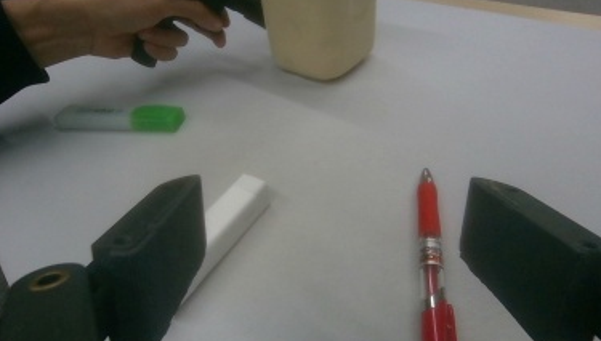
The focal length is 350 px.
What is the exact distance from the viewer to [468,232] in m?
0.093

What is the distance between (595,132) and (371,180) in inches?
6.40

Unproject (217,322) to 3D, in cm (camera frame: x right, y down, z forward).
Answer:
(-4.1, 7.5, 17.1)

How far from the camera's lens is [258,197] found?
0.680 feet

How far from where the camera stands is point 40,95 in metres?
0.365

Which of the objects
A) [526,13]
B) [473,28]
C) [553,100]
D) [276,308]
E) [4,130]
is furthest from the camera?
[526,13]

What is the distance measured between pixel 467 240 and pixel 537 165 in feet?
0.555

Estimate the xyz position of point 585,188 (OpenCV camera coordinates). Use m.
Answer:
(0.170, 0.011, 0.206)

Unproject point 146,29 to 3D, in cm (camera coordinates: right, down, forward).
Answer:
(-13.3, -12.2, 30.0)

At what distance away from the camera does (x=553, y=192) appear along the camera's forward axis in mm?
206

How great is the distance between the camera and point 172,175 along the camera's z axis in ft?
0.833

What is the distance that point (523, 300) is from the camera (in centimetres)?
7.7

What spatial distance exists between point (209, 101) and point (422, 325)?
0.257m

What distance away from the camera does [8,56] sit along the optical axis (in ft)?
0.846

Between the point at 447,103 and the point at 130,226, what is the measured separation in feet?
0.890

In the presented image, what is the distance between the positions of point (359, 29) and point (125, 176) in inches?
8.98

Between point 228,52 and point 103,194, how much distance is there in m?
0.224

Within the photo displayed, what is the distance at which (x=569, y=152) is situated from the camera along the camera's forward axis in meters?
0.229

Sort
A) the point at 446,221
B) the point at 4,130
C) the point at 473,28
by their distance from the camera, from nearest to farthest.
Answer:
the point at 446,221 < the point at 4,130 < the point at 473,28

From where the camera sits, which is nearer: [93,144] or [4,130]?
[93,144]

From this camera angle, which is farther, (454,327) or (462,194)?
(462,194)

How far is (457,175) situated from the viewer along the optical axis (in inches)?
8.84
